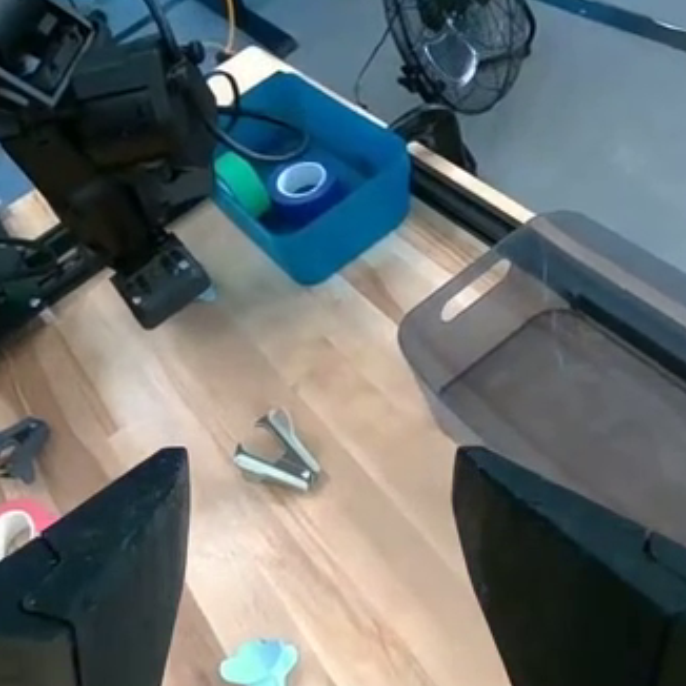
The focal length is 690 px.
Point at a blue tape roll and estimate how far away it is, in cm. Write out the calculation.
Position in the image: (304, 186)
Edge pixels: (272, 201), (335, 183)
Size in pixels = sqrt((335 - 272)**2 + (201 - 183)**2) = 66 px
True size ~ 5.5 cm
Distance from the camera = focal length * true size / size in pixels = 690 * 5.5 / 66 = 57.5 cm
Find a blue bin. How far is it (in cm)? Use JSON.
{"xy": [360, 152], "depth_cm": 57.2}
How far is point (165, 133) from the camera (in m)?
0.376
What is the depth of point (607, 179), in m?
1.627
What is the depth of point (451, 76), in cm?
167.7
